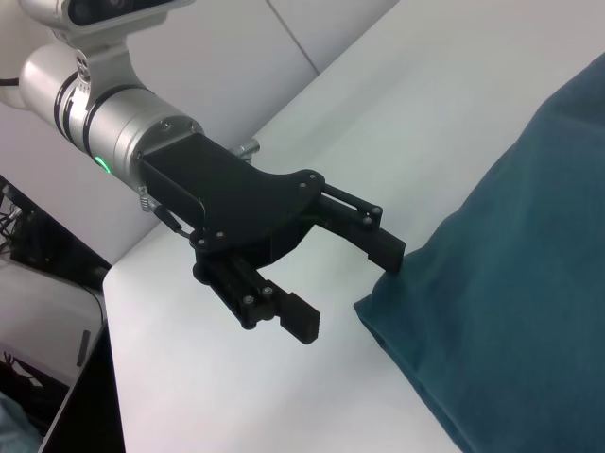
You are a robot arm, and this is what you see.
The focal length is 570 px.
The surface at (492,27) is how far from the camera? Roughly is fine. Answer: 57 cm.
How far away does the surface at (46,177) sit from the point where this was shot? Roughly is fine. Answer: 68 cm.
Checking: how far is the surface at (498,331) from my camera right now? Roughly is fine. Answer: 32 cm.
From the viewpoint of this shot, is the surface at (398,337) under 50 cm away? Answer: Yep.
Of the surface at (564,436) and the surface at (364,296), which has the smaller depth? Answer: The surface at (564,436).
Estimate the camera's range to the surface at (373,371). Roughly is fine. Answer: 36 cm.
dist the surface at (498,331) to the surface at (564,436)? Roughly is fine. Answer: 7 cm.
